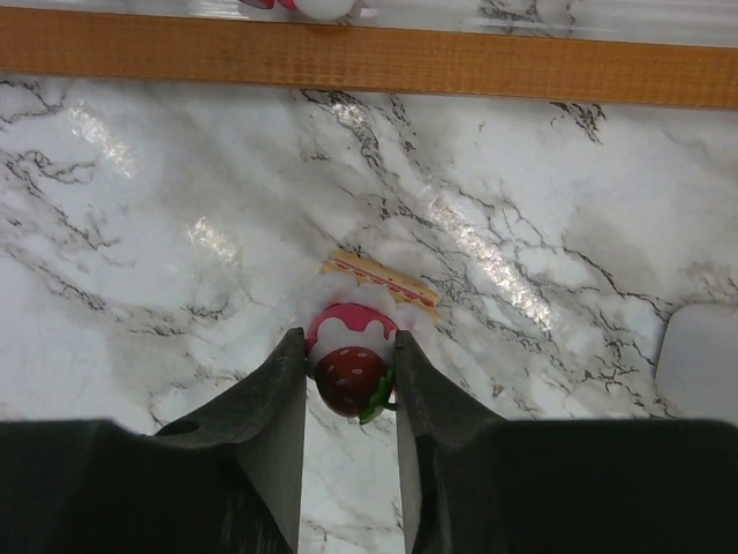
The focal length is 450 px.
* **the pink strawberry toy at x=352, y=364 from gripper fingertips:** 2.2 centimeters.
